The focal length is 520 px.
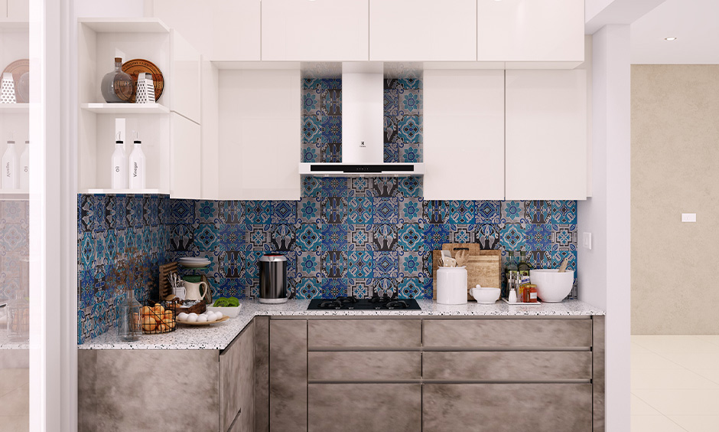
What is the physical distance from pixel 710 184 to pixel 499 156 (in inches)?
151

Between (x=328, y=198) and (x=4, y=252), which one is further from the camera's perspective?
(x=328, y=198)

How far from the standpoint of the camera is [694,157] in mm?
5680

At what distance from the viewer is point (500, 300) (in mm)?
3439

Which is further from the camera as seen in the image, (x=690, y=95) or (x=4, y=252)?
(x=690, y=95)

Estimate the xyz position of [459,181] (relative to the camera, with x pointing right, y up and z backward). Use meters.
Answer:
(0.61, 0.21, -3.22)

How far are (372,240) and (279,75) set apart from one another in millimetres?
1224

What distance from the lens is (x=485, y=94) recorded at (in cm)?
323

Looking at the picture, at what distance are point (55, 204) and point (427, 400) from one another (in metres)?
2.16

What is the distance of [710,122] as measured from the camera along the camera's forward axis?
5.69 m

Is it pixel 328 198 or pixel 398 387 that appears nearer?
pixel 398 387

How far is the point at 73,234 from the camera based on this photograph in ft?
7.36

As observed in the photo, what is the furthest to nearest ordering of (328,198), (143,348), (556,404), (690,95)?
(690,95) > (328,198) > (556,404) > (143,348)

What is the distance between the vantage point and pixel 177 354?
2.28m

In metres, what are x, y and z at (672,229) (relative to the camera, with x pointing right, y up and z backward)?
(3.38, -0.14, -5.66)

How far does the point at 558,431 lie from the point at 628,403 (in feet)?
1.44

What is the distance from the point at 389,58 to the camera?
3088 mm

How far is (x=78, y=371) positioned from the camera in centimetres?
232

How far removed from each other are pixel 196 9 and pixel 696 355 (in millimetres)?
5290

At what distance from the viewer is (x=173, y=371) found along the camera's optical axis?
2279 millimetres

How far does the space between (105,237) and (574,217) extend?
2863mm

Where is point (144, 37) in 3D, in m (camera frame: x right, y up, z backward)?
(-1.00, 0.82, -2.43)

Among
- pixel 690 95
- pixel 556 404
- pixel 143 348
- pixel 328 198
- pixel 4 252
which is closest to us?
pixel 4 252
